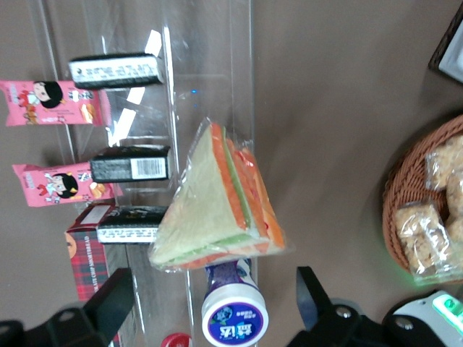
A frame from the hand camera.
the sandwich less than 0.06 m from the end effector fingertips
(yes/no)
yes
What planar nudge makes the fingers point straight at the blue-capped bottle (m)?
You'd go 0.008 m right and 0.064 m down.
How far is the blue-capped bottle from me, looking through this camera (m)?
Around 0.221 m.
